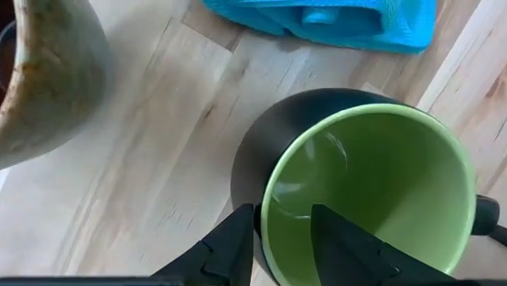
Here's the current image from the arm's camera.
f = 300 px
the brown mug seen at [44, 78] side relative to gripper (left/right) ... left
